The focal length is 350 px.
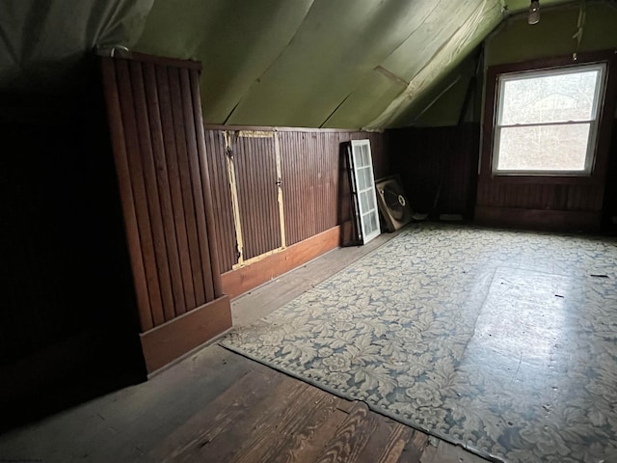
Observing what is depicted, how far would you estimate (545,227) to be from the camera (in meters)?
4.89

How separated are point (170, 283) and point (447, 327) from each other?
6.00ft

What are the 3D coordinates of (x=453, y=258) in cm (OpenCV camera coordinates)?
(155, 29, 376)

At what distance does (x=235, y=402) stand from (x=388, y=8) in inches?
113

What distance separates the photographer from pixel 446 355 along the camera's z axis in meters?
2.09

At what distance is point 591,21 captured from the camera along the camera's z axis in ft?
13.9

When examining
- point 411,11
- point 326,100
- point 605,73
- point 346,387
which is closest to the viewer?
point 346,387

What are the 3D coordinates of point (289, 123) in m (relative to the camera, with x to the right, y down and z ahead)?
(-0.18, -1.04, 3.39)

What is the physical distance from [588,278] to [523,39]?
3309 millimetres

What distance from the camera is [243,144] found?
9.69ft

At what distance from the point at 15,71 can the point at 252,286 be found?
2151mm

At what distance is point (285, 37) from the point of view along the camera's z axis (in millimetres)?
2260

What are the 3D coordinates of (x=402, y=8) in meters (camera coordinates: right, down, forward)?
(0.74, -1.75, 2.76)

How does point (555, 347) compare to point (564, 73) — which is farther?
point (564, 73)

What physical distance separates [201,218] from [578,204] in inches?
193

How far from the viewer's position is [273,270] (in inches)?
133

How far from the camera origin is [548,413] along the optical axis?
1.62 metres

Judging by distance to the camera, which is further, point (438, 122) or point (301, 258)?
point (438, 122)

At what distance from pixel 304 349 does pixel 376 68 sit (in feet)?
9.01

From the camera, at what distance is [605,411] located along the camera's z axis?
1619 millimetres

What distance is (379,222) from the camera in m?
5.01

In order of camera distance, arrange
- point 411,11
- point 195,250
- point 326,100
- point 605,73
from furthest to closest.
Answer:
point 605,73, point 326,100, point 411,11, point 195,250
